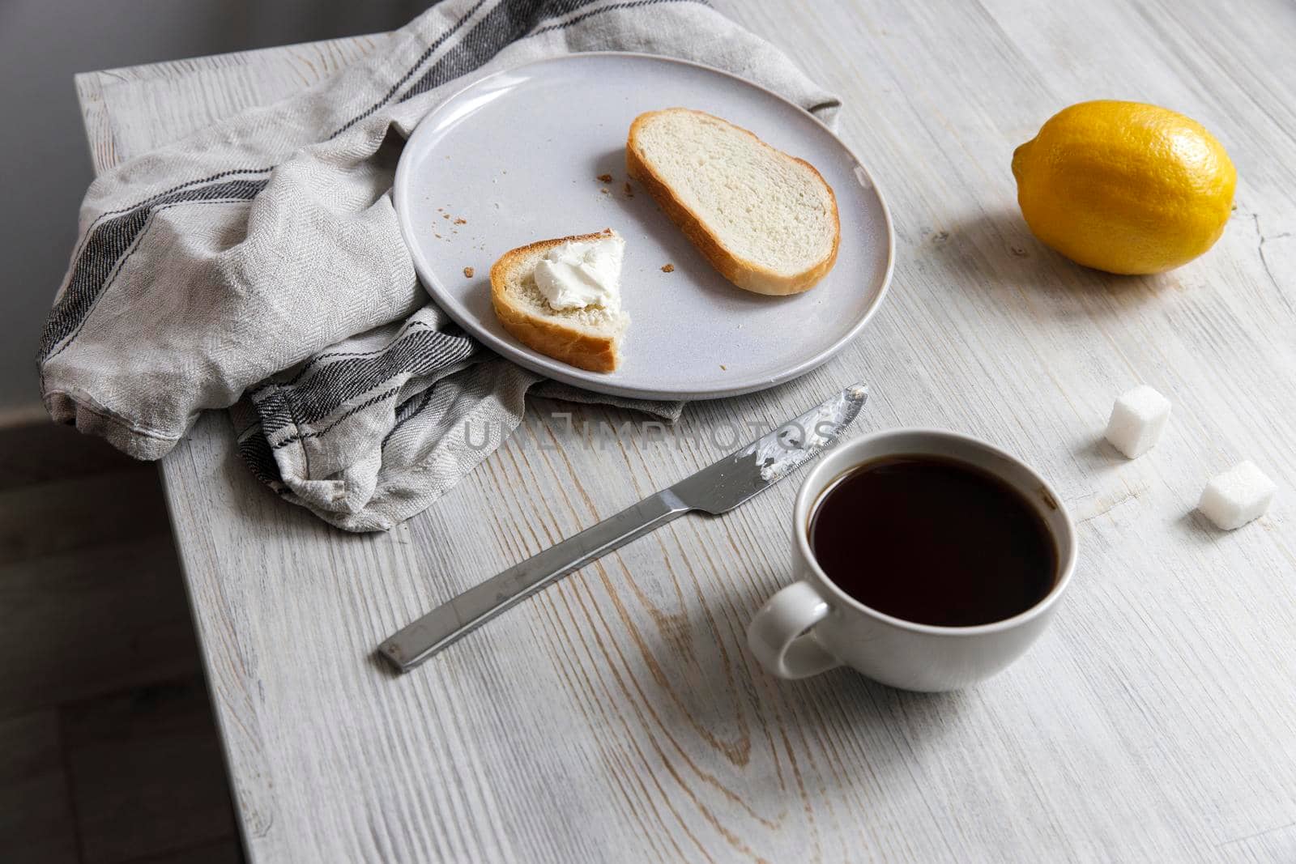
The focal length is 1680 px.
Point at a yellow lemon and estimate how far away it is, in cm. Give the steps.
Location: (1124, 187)
Endpoints: (1012, 171), (1230, 200)
Size in the image = sqrt((1230 - 1012)**2 + (200 - 171)**2) = 220 px
Actual size ~ 8.7 cm
Distance from the camera = focal length * actual size / size in the image = 1680 * 8.7 / 220 = 66.4 cm
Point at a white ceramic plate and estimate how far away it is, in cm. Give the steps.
Location: (557, 189)
Endpoints: (406, 146), (876, 306)
Size in the image = sqrt((876 - 406)**2 + (306 - 146)**2) = 496 px
Actual size ~ 20.7 cm
Distance from the camera = focal length * actual size / size in the image = 1680 * 20.7 / 496 = 70.1 cm
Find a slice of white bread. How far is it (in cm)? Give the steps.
Location: (738, 198)
Endpoints: (632, 123), (831, 268)
Size in the image = sqrt((831 - 632)**2 + (268 - 123)**2) = 246 px
Actual size ~ 10.3 cm
Distance from the camera = focal length * actual size / size in the image = 1680 * 10.3 / 246 = 70.3 cm
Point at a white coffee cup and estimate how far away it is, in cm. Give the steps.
Location: (874, 634)
Endpoints: (760, 660), (1060, 504)
Size in the image = sqrt((1060 - 760)**2 + (660 - 504)**2) = 338 px
Actual size ~ 10.7 cm
Distance from the camera = focal length * actual size / size in the image = 1680 * 10.7 / 338 = 53.2 cm
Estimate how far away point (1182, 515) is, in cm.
61.7
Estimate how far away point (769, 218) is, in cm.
69.3
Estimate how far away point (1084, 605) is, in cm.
59.0
